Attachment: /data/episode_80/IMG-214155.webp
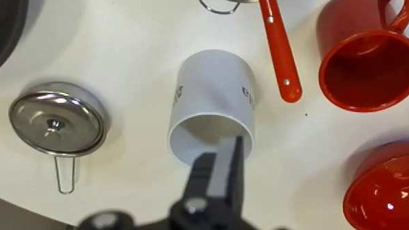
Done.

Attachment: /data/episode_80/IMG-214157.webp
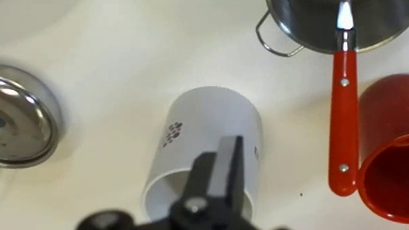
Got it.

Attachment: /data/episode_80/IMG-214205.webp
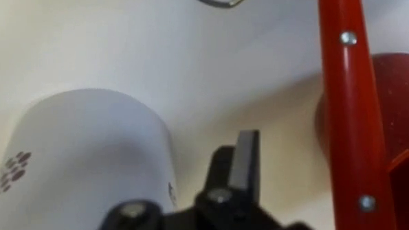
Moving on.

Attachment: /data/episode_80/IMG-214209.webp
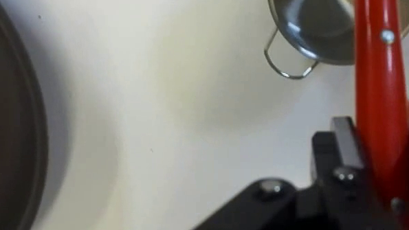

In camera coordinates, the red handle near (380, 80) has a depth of 153 mm.
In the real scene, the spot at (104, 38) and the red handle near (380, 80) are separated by 251 mm, point to point.
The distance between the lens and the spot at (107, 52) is 371 mm.
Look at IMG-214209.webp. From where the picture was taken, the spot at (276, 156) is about 394 mm away.
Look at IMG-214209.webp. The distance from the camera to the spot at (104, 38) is 368 mm.
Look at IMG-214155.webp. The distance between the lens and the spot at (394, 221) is 627 mm.
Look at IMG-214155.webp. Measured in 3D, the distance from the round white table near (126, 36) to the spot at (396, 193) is 383 mm.
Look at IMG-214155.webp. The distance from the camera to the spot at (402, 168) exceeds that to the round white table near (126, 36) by 91 mm.
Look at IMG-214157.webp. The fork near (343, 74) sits 283 mm from the camera.
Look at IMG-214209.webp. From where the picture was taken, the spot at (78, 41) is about 369 mm away.
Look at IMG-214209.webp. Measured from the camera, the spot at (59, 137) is 395 mm away.
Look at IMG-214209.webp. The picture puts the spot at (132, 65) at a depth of 374 mm.
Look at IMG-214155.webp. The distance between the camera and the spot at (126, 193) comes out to 679 mm.
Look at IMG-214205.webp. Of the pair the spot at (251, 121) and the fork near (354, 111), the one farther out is the spot at (251, 121).
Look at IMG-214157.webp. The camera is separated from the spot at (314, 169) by 450 mm.
